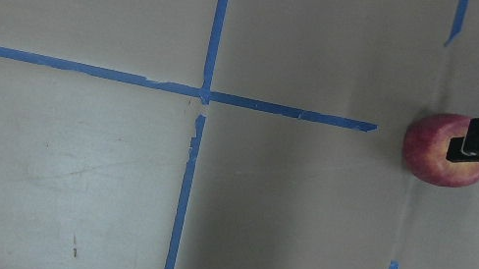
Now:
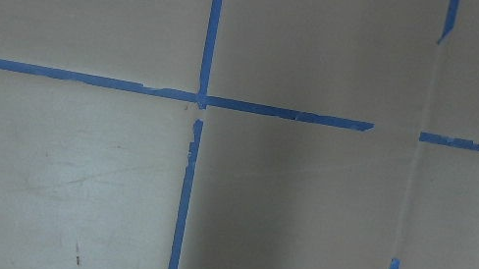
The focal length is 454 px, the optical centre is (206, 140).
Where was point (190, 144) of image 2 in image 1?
[192, 139]
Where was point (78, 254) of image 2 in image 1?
[75, 246]
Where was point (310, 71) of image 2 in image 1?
[315, 69]
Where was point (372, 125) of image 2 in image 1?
[375, 126]
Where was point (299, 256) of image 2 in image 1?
[298, 256]
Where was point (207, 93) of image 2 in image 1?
[211, 89]
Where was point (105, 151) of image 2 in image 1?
[106, 143]
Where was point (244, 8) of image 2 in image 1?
[251, 4]
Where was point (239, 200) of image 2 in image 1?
[240, 197]
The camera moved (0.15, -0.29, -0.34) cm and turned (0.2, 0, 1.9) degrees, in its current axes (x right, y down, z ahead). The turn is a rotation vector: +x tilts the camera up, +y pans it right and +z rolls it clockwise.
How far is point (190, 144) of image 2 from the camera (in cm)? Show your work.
Same point in image 1: (192, 139)
Lens distortion: small
Corrected for the turn = (192, 139) rotated by (-0.2, 0, -1.9) degrees = (192, 141)
Disparity in y = 141 - 144 = -3 px, too small to triangulate
Depth by eye ≈ 47.6 cm
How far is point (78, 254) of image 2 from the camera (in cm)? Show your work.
Same point in image 1: (75, 246)
Lens distortion: small
Corrected for the turn = (75, 246) rotated by (-0.2, 0, -1.9) degrees = (79, 252)
Disparity in y = 252 - 254 = -2 px, too small to triangulate
Depth by eye ≈ 48.5 cm
